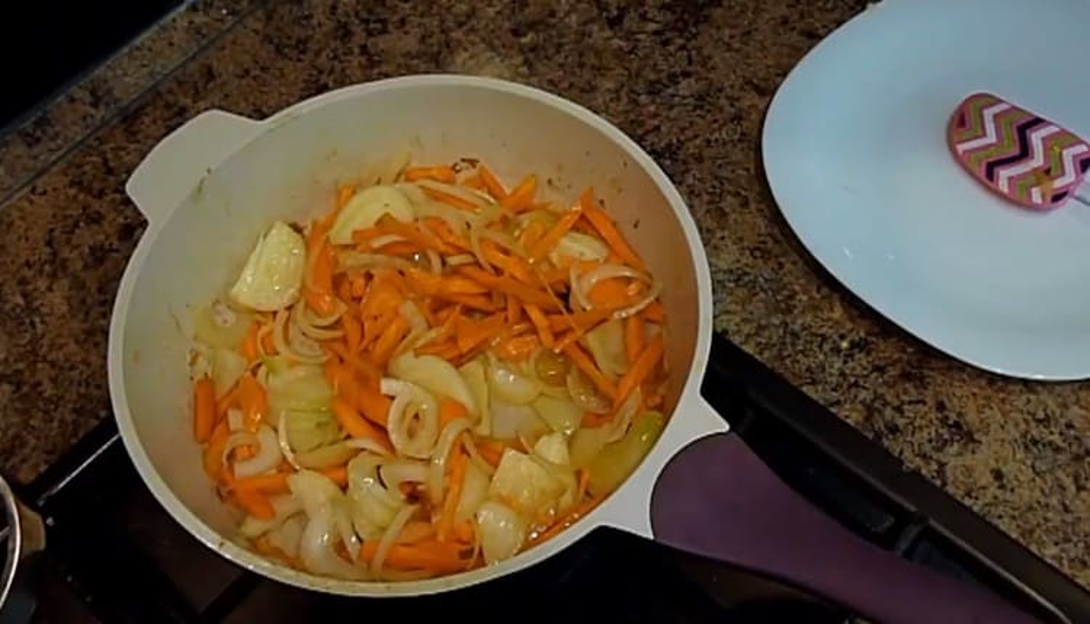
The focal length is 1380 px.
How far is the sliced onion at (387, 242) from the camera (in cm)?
79.1
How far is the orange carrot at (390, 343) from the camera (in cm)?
75.7
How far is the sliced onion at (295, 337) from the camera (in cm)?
77.3
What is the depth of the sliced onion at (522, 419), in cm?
75.2
